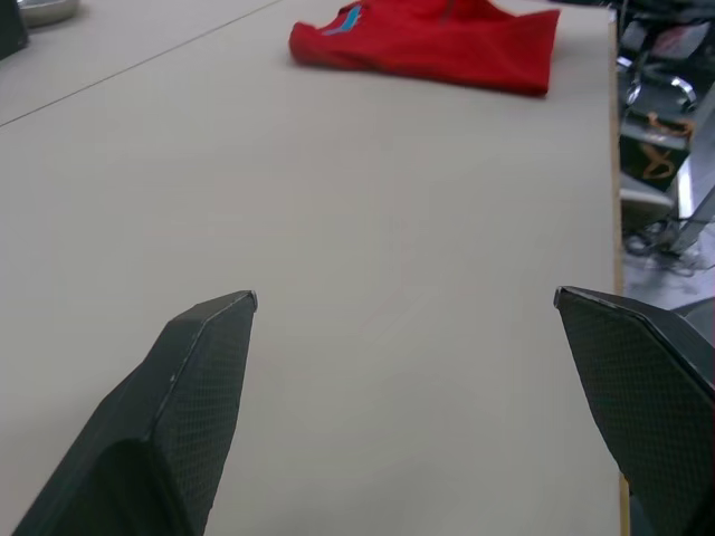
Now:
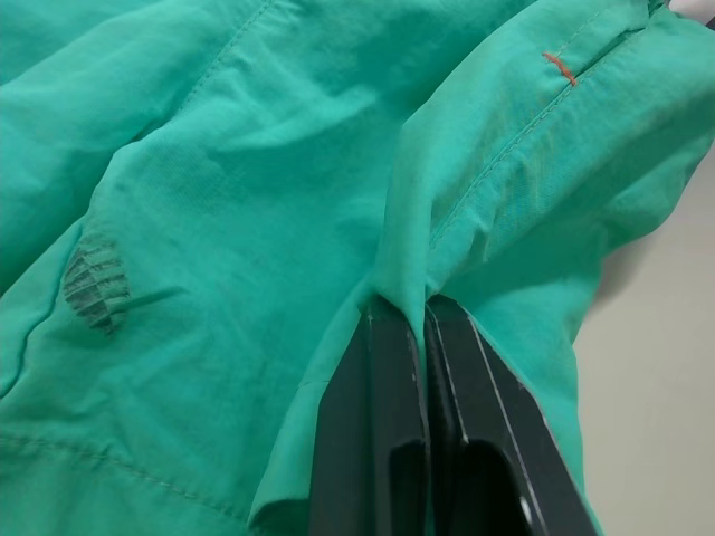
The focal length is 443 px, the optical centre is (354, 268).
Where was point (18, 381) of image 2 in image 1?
out of view
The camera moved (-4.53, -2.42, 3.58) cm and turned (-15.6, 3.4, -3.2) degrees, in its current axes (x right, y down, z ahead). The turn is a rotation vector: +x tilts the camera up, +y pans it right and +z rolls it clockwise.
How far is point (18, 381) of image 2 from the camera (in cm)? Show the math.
Match in image 1: out of view, so can't triangulate
Depth by eye ≈ 8.5 cm
